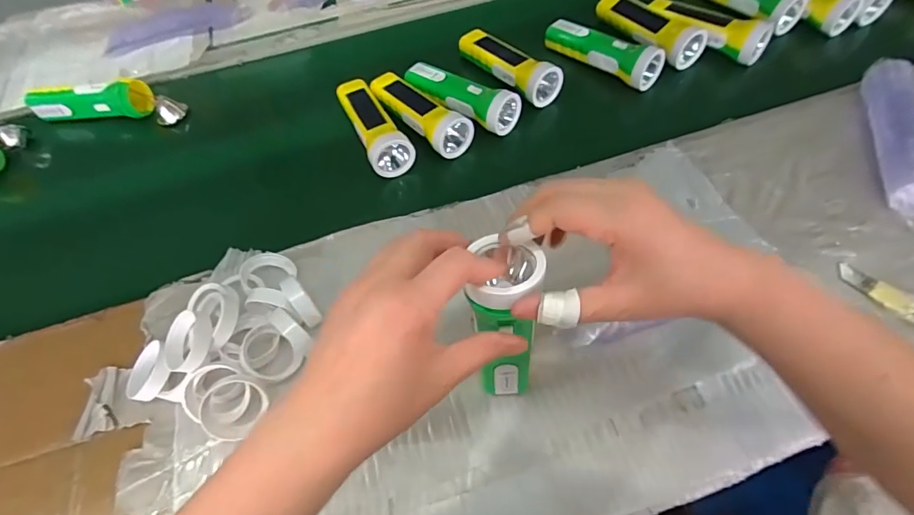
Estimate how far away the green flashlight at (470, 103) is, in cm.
59.0
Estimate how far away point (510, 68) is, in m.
0.599
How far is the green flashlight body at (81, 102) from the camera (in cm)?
64.3
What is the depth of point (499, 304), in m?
0.320
